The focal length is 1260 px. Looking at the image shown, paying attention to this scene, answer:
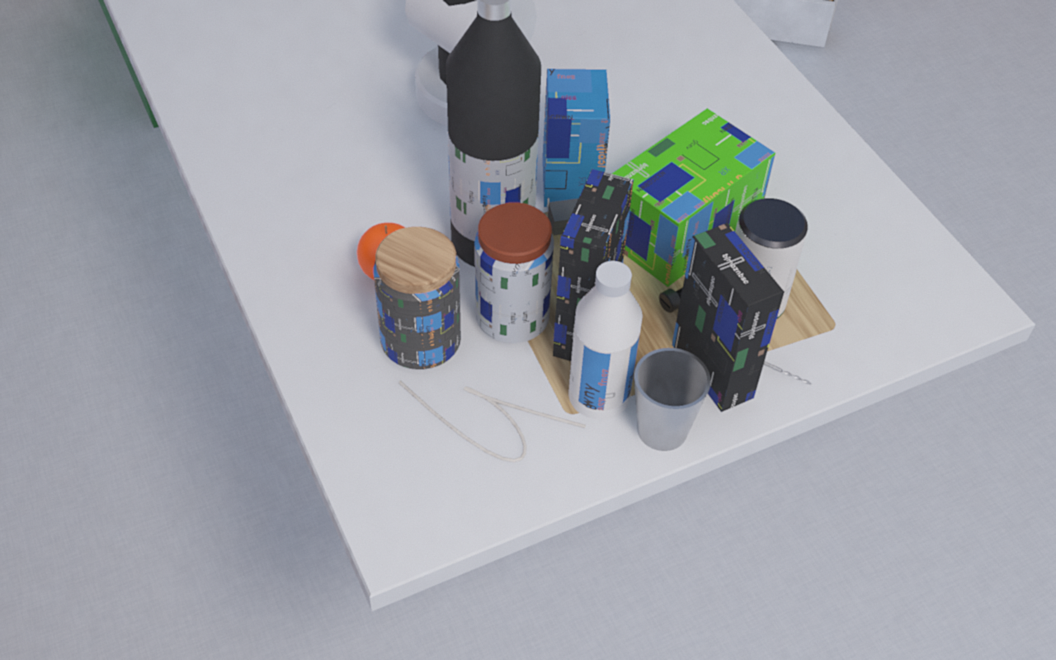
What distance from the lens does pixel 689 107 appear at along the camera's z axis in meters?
1.479

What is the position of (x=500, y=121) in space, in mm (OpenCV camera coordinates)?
(-25, -190, 1152)

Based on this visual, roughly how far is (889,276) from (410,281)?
0.521 m

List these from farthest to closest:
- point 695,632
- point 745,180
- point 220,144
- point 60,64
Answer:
1. point 60,64
2. point 695,632
3. point 220,144
4. point 745,180

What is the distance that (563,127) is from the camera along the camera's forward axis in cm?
127.9

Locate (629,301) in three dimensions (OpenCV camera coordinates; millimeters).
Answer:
(88, -25, 1094)

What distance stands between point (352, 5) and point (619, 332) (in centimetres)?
70.1

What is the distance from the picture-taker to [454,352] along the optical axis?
1.230m

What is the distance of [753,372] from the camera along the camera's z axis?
1.175 m

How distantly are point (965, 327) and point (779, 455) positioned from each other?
776mm

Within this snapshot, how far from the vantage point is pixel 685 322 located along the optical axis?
47.44 inches

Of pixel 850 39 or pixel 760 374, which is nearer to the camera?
pixel 760 374

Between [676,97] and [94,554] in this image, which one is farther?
[94,554]

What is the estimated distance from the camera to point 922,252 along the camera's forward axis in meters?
1.344

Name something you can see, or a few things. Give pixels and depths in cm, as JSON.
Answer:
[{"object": "cup", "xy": [668, 388], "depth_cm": 118.0}]

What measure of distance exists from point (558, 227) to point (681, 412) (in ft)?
1.004

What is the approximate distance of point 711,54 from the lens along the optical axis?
1.541 m

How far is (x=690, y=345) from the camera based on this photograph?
47.76 inches
